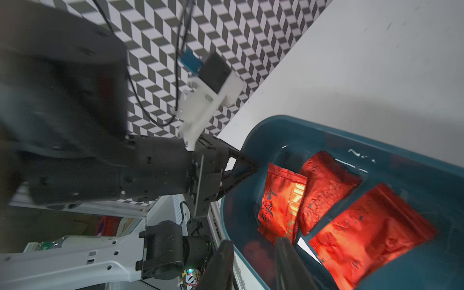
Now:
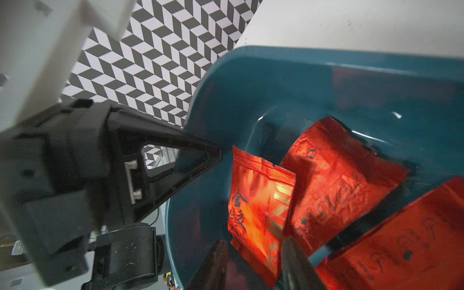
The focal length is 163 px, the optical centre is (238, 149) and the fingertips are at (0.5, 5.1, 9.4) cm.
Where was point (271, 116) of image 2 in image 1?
[288, 147]
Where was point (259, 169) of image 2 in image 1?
[285, 176]
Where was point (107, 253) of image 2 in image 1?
[153, 241]
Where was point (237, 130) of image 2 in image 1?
[268, 153]
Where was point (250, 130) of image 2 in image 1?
[275, 154]
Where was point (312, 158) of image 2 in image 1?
[315, 171]
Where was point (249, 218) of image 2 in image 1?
[276, 206]
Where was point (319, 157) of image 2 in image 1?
[318, 171]
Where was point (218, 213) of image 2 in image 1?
[248, 210]
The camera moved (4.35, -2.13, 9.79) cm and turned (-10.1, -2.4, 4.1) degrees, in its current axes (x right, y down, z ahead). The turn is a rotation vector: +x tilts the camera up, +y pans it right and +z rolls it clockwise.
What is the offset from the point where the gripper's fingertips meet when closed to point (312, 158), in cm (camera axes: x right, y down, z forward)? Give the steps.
Match in image 1: (315, 171)
Lens distortion: small, but non-square pixels can throw off triangulation
Depth by eye ≈ 10.9 cm
Right of the camera = (x − centre x) × depth ÷ focal length = (312 − 238) × 10.9 ÷ 163 = 4.9 cm
Down from the camera = (y − centre y) × depth ÷ focal length = (158 − 149) × 10.9 ÷ 163 = 0.6 cm
Offset = (right, down, depth) − fingertips = (4.9, 0.6, 10.9) − (0.5, 5.1, 9.4) = (4.4, -4.5, 1.5) cm
Between the fingers? no
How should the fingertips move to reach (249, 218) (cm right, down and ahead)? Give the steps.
Match in image 1: (276, 206)
Lens distortion: small
Without the rotation = (276, 206) rotated by (10.1, 2.4, -4.1) degrees = (284, 173)
Shift in y = 173 − 218 = -45 px
Pixels from centre = 173 − 149 = 24 px
Depth = (focal length × move down − pixels from centre × move ahead) ÷ shift = (163 × (-2.13) − 24 × 9.79) ÷ (-45) = (-347.19 − 234.96) ÷ (-45) = -582.15 ÷ (-45) = 12.9 cm
Right of the camera ≈ 0.8 cm
Down from the camera ≈ 5.1 cm
Offset = (right, down, depth) − fingertips = (0.8, 5.1, 12.9) − (0.5, 5.1, 9.4) = (0.3, 0.0, 3.5) cm
Between the fingers? no
